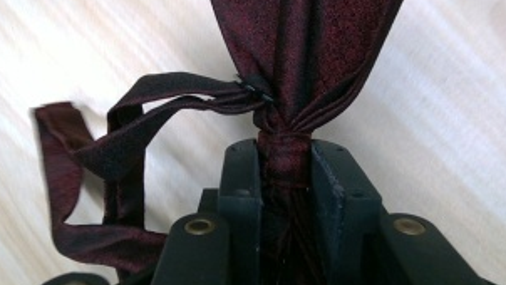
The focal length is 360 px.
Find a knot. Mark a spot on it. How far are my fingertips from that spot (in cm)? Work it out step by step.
Where the fingertips would meet: at (280, 175), depth ≈ 11.2 cm
Knot: at (283, 146), depth ≈ 9.6 cm
Forward = object depth − fingertip depth = 9.6 − 11.2 = -1.6 cm
Right of the fingertips ≈ -0.1 cm
Down from the fingertips ≈ -0.9 cm
Straight-line distance = √(forward² + right² + down²) = √((-1.6)² + (-0.1)² + (-0.9)²) = 1.8 cm
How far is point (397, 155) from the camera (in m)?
0.139
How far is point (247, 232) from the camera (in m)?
0.077
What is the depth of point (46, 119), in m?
0.148
